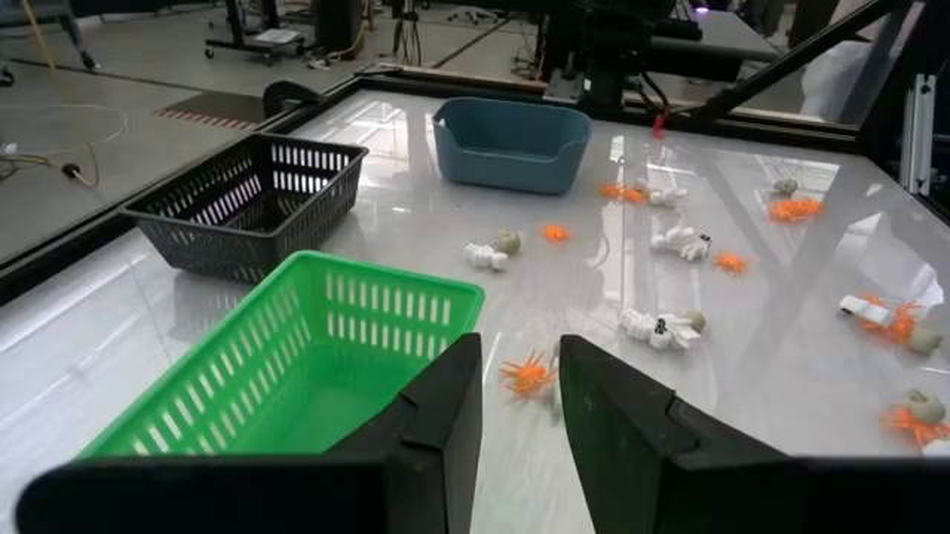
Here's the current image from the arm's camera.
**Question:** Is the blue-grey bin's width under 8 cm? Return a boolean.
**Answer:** False

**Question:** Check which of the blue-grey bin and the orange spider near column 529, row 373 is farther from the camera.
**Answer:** blue-grey bin

